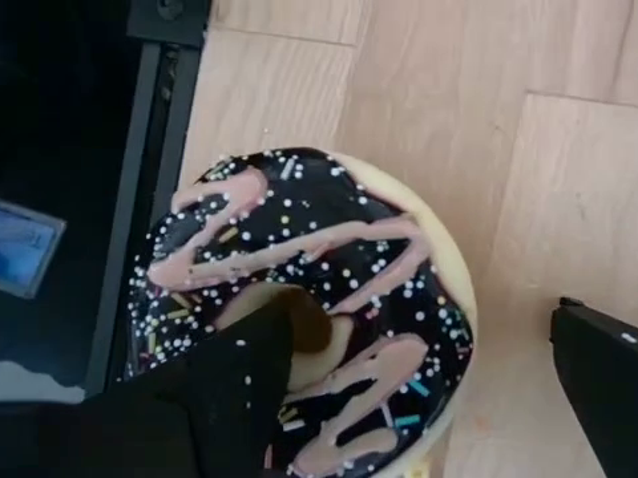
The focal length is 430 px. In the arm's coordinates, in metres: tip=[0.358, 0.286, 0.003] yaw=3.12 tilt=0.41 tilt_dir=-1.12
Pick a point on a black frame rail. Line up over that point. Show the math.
Black frame rail: pixel (133, 227)
Where the gripper would land: (422, 312)
Gap right in the image ≈ -0.088 m
Gap up in the image ≈ 0.022 m
Image right, in the arm's axes = (cos(yaw), sin(yaw)) = (cos(3.12), sin(3.12)) = (-1.000, 0.022)
Image up, in the arm's axes = (-sin(yaw), cos(yaw)) = (-0.022, -1.000)
Move = gap right × image right + gap up × image up = -0.088 × (-1.000, 0.022) + 0.022 × (-0.022, -1.000) = (0.088, -0.024) m
New position = tip + move = (0.358, 0.286) + (0.088, -0.024) = (0.446, 0.262) m
Length of the move = √(0.088² + (-0.024)²) = 0.091 m
Lined up already (within 0.02 m)? 0.091 ≥ 0.02, so no
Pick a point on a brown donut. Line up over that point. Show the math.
Brown donut: pixel (351, 287)
Where the gripper would land: (422, 312)
Gap right in the image ≈ -0.012 m
Gap up in the image ≈ 0.009 m
Image right, in the arm's axes = (cos(yaw), sin(yaw)) = (cos(3.12), sin(3.12)) = (-1.000, 0.022)
Image up, in the arm's axes = (-sin(yaw), cos(yaw)) = (-0.022, -1.000)
Move = gap right × image right + gap up × image up = -0.012 × (-1.000, 0.022) + 0.009 × (-0.022, -1.000) = (0.012, -0.009) m
New position = tip + move = (0.358, 0.286) + (0.012, -0.009) = (0.370, 0.277) m
Length of the move = √(0.012² + (-0.009)²) = 0.015 m
Lined up already (within 0.02 m)? 0.015 < 0.02, so yes
